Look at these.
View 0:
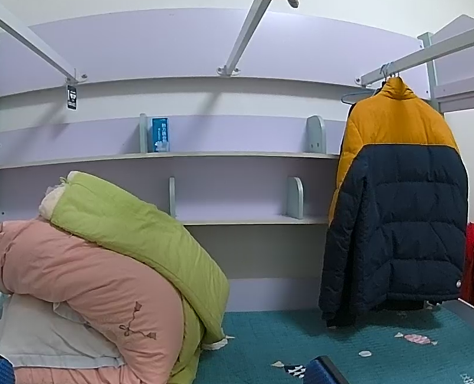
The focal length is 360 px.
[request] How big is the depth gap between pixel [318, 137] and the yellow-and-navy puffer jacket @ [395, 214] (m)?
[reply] approximately 0.17 metres
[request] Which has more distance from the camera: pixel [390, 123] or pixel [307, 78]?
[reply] pixel [307, 78]
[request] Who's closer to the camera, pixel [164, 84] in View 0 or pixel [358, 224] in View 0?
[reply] pixel [358, 224] in View 0
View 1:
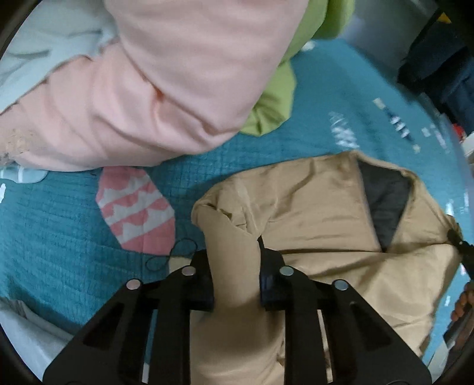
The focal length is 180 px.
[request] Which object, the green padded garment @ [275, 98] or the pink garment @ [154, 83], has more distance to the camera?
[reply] the green padded garment
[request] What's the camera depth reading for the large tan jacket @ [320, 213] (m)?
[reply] approximately 0.16 metres
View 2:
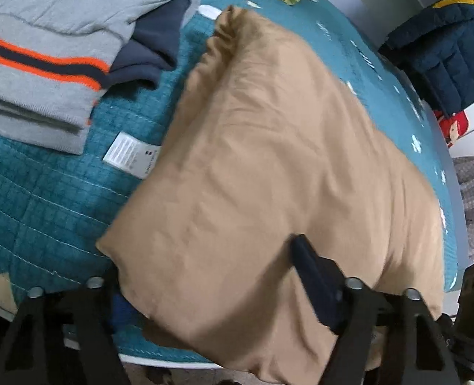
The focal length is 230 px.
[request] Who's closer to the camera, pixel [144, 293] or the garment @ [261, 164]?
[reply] pixel [144, 293]
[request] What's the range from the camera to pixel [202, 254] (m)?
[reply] approximately 0.09 metres
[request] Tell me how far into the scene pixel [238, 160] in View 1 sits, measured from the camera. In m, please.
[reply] approximately 0.18 metres
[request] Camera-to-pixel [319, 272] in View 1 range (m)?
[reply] approximately 0.14 metres
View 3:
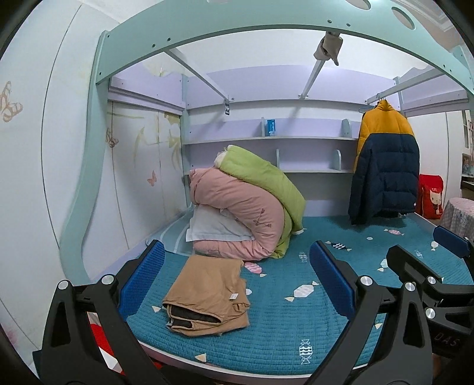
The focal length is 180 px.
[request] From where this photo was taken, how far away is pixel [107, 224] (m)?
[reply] approximately 0.70 metres
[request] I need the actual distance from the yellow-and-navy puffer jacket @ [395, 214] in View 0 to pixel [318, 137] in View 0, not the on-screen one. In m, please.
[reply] approximately 0.38 metres
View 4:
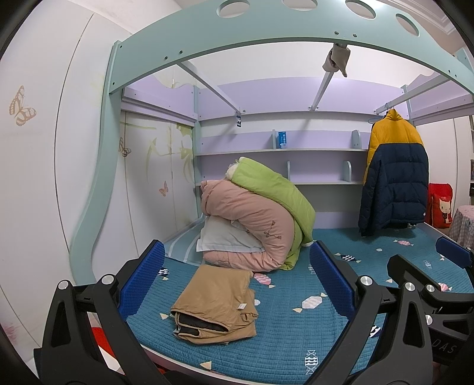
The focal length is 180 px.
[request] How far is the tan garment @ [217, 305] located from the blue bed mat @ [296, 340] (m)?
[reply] approximately 0.29 metres
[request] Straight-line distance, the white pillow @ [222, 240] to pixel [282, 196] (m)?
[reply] approximately 0.39 metres
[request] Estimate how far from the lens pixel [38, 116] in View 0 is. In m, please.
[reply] approximately 1.24 metres
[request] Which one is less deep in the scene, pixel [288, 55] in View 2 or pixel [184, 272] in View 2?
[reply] pixel [184, 272] in View 2
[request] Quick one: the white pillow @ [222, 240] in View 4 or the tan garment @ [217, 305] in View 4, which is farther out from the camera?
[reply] the white pillow
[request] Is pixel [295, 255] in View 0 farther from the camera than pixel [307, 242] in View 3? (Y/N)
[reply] Y
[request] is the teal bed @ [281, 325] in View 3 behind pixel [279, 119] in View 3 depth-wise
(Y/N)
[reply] N
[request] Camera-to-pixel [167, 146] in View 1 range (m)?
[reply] approximately 0.10 metres
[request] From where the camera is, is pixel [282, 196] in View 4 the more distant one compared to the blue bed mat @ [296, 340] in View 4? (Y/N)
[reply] Y
